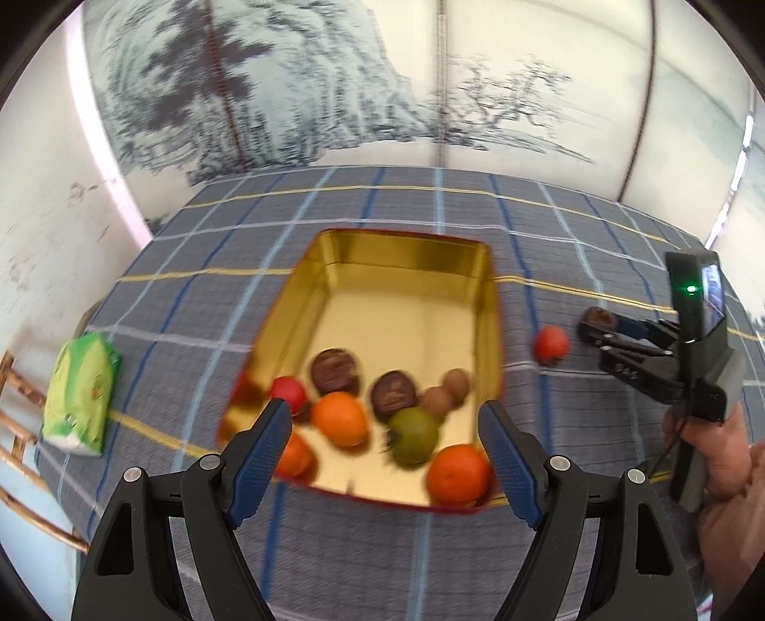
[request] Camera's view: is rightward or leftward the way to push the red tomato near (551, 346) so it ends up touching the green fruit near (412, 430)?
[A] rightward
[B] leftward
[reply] [B] leftward
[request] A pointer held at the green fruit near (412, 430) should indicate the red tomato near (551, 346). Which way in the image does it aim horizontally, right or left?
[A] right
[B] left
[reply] [A] right
